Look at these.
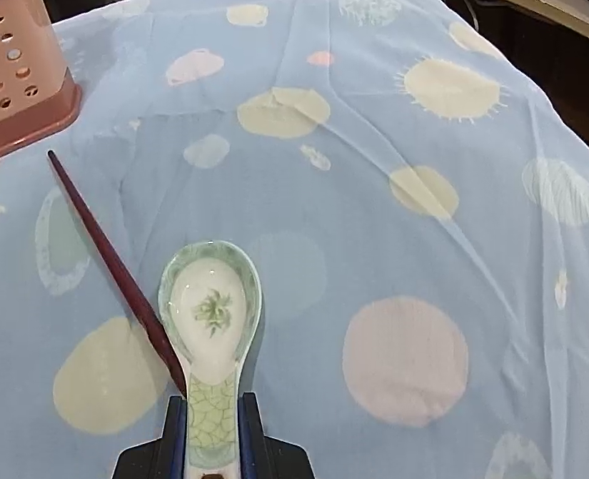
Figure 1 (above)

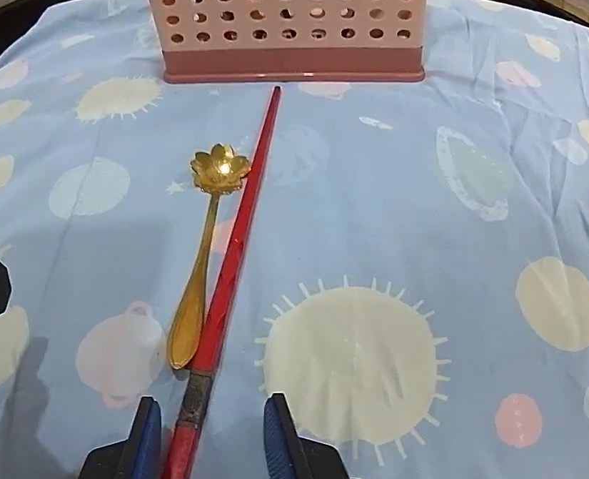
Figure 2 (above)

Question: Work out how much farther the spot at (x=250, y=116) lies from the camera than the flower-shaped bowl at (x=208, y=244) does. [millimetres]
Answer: 71 mm

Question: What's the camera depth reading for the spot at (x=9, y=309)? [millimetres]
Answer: 158 mm

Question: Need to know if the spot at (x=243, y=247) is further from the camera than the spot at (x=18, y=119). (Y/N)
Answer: N

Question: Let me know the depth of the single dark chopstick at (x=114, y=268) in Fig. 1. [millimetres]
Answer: 179 mm

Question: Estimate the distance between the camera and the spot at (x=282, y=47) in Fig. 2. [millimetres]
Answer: 276 mm

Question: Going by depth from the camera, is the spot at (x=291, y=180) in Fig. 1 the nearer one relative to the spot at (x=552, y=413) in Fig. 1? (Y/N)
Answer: N

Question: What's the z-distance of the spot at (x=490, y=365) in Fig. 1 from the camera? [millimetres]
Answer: 144 mm

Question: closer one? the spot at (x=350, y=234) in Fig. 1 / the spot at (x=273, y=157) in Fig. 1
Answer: the spot at (x=350, y=234) in Fig. 1

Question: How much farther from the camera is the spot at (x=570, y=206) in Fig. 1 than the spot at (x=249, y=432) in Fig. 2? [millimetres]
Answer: 65 mm

